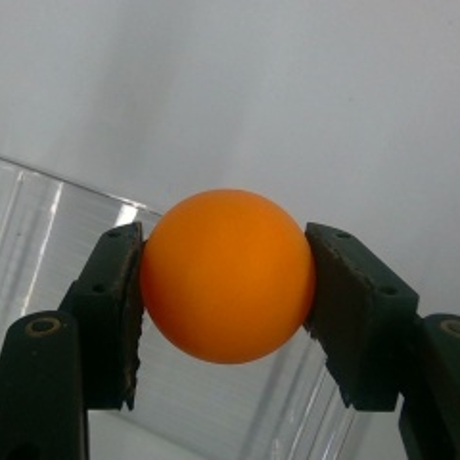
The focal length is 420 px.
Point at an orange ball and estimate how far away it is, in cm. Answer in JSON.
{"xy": [225, 265], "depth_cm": 7.7}
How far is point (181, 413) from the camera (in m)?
0.297
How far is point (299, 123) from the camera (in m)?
0.278
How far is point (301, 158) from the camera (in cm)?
27.7
